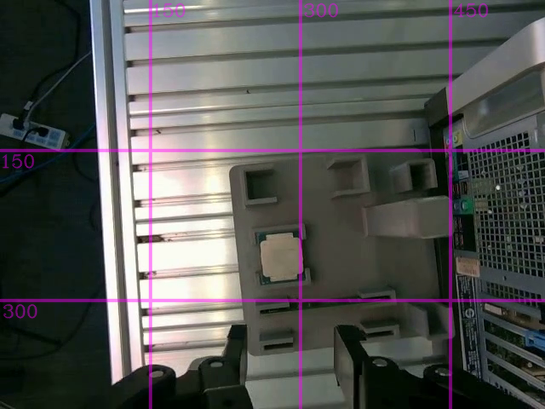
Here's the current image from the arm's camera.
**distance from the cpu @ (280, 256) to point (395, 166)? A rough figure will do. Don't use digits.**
Sixteen centimetres

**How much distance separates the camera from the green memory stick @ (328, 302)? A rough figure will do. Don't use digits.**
Thirty-six centimetres

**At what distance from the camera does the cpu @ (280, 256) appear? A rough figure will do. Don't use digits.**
Thirty-five centimetres

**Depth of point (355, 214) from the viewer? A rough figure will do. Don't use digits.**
Thirty-seven centimetres

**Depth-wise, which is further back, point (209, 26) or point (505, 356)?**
Point (209, 26)

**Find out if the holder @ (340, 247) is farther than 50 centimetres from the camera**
No

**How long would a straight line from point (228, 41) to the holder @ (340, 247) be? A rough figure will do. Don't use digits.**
Twenty-six centimetres

